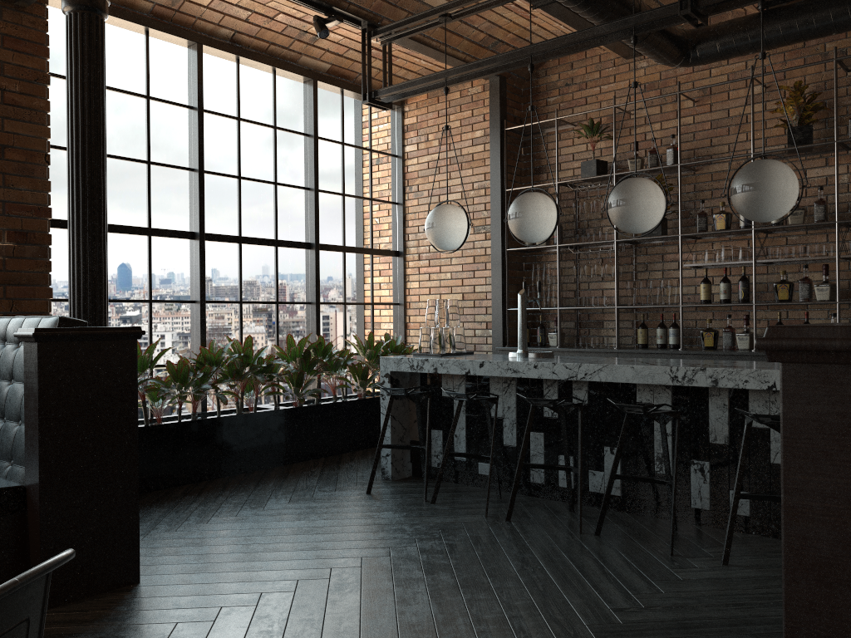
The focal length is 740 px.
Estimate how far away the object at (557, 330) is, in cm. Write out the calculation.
Opposite edges: (558, 317), (555, 347)
Physical span ≈ 28.7 cm
Span in pixels = √((558 − 555)² + (347 − 317)²) = 30 px
Depth = focal length × physical span ÷ span in pixels = 740 × 28.7 ÷ 30 = 707.9 cm
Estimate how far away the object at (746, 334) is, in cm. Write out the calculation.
Opposite edges: (745, 314), (749, 350)
Physical span ≈ 28.8 cm
Span in pixels = √((749 − 745)² + (350 − 314)²) = 36 px
Depth = focal length × physical span ÷ span in pixels = 740 × 28.8 ÷ 36 = 592.0 cm
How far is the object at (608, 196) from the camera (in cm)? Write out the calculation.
Opposite edges: (611, 183), (604, 210)
Physical span ≈ 24.2 cm
Span in pixels = √((611 − 604)² + (210 − 183)²) = 28 px
Depth = focal length × physical span ÷ span in pixels = 740 × 24.2 ÷ 28 = 639.6 cm
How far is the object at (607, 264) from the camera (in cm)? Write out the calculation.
Opposite edges: (607, 247), (607, 276)
Physical span ≈ 26.2 cm
Span in pixels = 276 − 247 = 29 px
Depth = focal length × physical span ÷ span in pixels = 740 × 26.2 ÷ 29 = 668.6 cm
